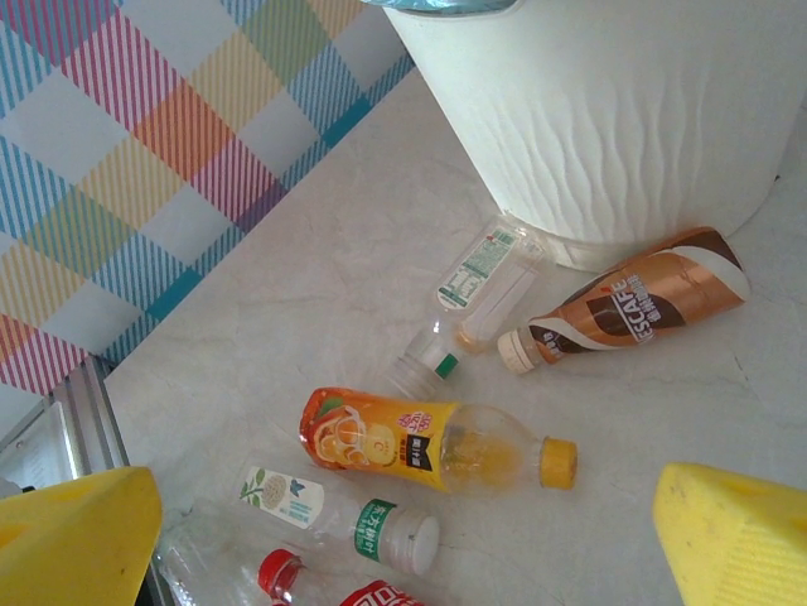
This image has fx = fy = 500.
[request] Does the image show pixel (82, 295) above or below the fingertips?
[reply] above
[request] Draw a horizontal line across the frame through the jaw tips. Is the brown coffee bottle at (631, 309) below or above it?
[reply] above
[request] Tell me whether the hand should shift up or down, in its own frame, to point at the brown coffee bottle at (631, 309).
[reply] down
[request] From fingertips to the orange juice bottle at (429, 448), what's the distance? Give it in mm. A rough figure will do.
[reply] 243
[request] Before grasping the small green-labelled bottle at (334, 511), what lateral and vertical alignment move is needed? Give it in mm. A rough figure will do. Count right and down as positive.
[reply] -46, +210
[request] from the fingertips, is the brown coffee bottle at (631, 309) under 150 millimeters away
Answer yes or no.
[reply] no
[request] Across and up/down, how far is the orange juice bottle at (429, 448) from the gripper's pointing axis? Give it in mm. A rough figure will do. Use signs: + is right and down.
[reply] +19, +157
